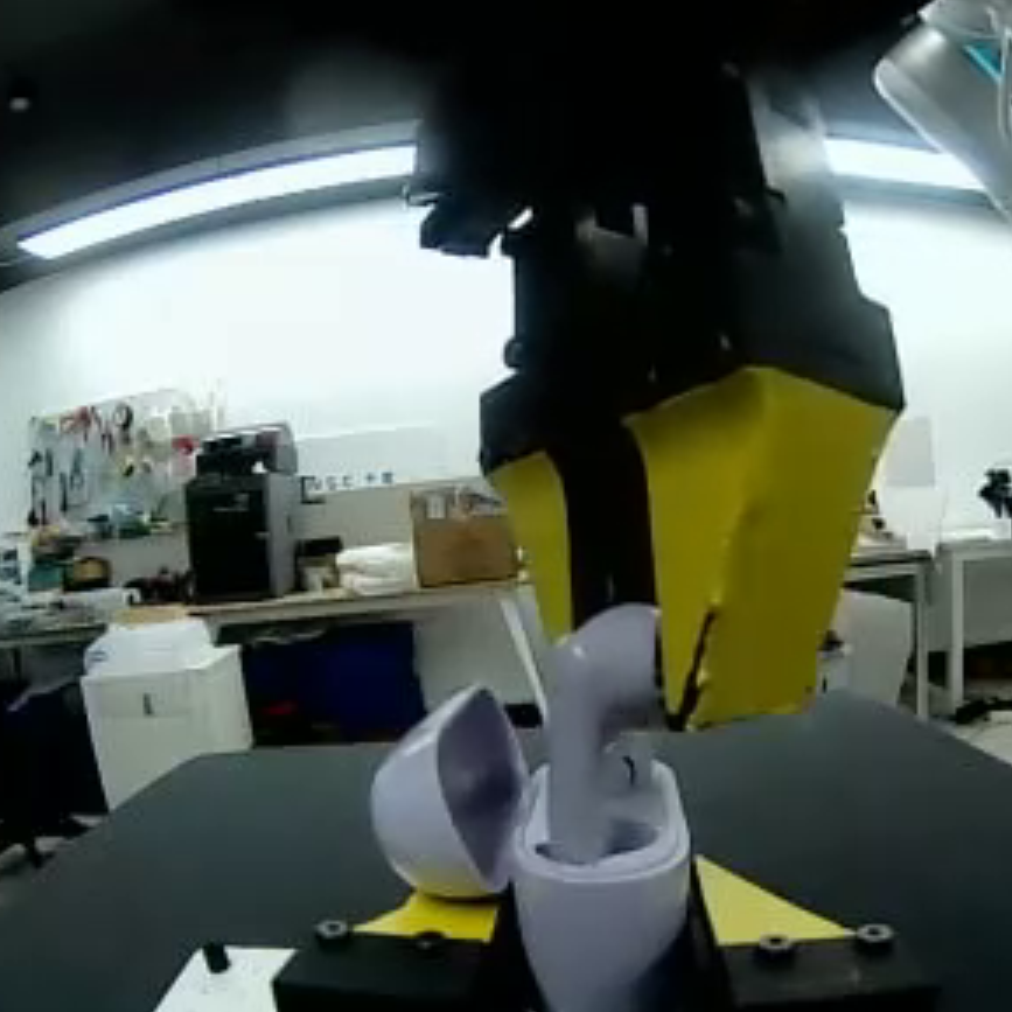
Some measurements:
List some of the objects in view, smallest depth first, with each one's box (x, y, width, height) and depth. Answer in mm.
- cardboard box: [410, 483, 108, 105]; 2398 mm
- black coffee machine: [186, 424, 115, 178]; 2447 mm

